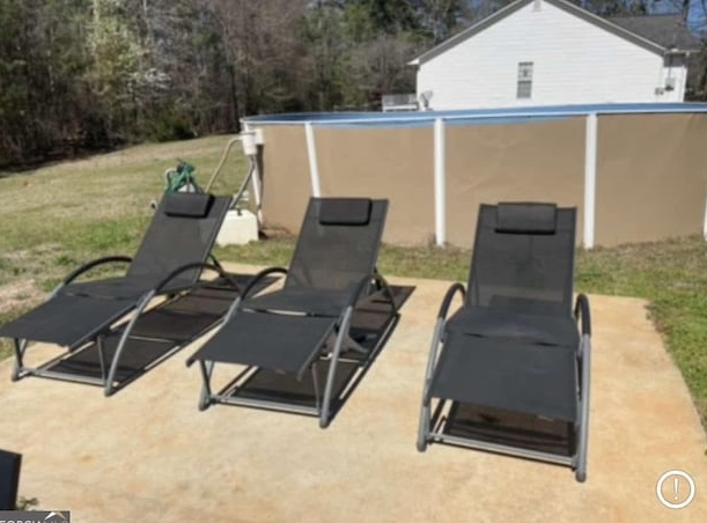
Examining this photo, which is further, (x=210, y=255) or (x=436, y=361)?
(x=210, y=255)

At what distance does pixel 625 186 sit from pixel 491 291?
3.18 m

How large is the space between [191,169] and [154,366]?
3955 millimetres

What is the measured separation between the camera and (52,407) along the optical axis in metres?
3.44

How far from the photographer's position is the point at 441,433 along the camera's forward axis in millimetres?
2999

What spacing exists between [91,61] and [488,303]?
19.7m

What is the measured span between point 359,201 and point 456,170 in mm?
2127

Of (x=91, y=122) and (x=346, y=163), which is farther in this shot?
(x=91, y=122)

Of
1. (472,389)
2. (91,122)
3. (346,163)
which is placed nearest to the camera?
(472,389)

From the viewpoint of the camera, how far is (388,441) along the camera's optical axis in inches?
117

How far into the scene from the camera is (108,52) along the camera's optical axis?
19.5 meters

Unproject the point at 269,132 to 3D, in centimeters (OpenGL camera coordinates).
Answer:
(-110, 169, -726)

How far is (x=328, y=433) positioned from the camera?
307 centimetres

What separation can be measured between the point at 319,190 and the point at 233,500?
16.1 feet

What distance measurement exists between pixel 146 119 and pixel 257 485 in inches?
838

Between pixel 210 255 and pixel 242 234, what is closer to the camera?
pixel 210 255

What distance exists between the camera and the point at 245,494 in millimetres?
2616

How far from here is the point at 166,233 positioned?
198 inches

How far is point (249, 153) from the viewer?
7.36m

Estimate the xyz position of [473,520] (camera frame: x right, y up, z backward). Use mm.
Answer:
(520, -1117, -2380)

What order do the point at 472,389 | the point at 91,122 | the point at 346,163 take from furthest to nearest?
the point at 91,122 > the point at 346,163 > the point at 472,389

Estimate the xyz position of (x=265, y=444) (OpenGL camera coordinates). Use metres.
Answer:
(-0.47, -0.99, -2.99)

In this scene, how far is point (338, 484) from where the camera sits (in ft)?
8.71
